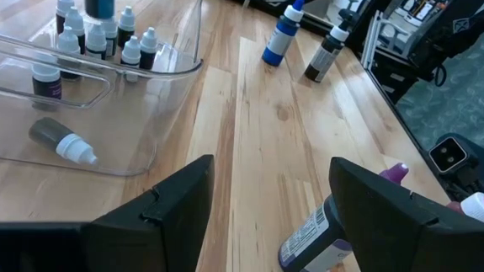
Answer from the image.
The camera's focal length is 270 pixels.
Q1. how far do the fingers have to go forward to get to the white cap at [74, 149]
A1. 3.0 inches

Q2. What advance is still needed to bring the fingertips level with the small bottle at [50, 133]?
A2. 3.1 inches

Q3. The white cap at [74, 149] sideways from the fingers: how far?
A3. left: 5.4 inches

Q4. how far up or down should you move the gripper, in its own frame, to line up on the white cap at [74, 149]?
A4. down: 1.1 inches

